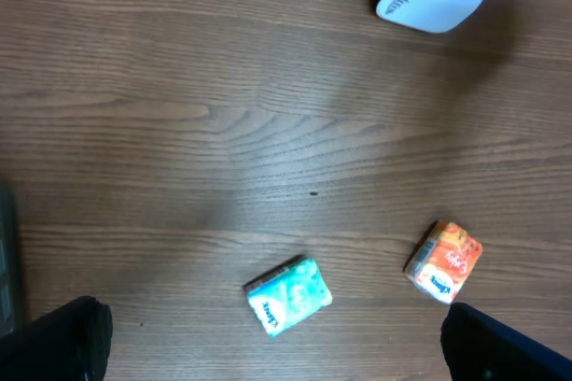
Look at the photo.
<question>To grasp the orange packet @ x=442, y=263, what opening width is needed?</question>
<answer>5.6 centimetres</answer>
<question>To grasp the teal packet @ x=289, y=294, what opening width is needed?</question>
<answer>7.3 centimetres</answer>
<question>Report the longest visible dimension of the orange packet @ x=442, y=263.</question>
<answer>7.9 centimetres</answer>
